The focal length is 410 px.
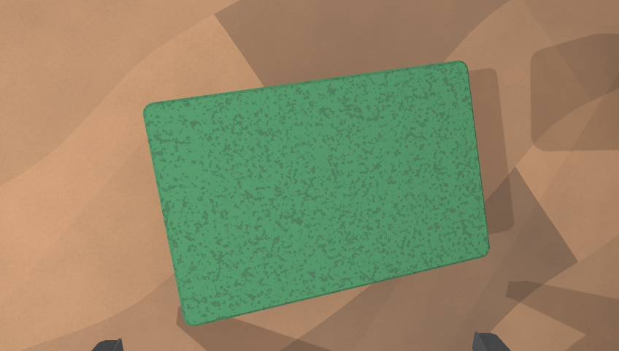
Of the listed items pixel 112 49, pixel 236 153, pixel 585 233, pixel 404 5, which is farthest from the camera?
pixel 585 233

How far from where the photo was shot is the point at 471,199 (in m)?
0.134

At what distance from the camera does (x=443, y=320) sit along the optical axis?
177 millimetres

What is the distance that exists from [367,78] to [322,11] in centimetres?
4.9

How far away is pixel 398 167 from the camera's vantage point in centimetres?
12.8

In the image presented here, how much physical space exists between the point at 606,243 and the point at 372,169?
14.0 centimetres

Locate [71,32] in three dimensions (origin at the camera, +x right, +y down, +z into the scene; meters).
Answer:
(-0.082, -0.049, 0.141)

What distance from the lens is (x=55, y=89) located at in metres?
0.141

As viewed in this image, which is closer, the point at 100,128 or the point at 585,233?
the point at 100,128

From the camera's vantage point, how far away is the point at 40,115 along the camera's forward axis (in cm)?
14.1

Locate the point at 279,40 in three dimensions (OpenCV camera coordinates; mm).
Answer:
(-11, -51, 156)

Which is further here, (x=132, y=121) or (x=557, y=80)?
(x=557, y=80)

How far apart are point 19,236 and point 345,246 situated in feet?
0.367

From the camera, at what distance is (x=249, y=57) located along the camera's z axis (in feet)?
0.505

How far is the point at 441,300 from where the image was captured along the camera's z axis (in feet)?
0.578

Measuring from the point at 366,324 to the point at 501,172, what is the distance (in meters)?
0.087

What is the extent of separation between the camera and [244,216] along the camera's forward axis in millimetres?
119
